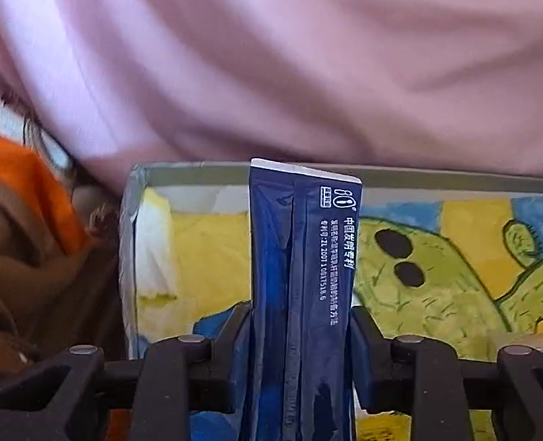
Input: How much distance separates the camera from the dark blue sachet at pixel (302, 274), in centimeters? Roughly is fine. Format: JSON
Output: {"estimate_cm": 13}
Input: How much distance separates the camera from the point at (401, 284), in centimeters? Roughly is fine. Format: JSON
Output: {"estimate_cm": 27}
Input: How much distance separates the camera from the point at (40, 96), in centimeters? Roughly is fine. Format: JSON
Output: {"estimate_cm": 22}
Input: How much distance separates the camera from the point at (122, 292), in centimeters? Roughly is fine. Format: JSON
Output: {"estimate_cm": 19}
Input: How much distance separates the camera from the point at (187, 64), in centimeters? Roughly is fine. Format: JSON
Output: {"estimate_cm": 25}
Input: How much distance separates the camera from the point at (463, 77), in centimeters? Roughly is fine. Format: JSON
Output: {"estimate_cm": 30}
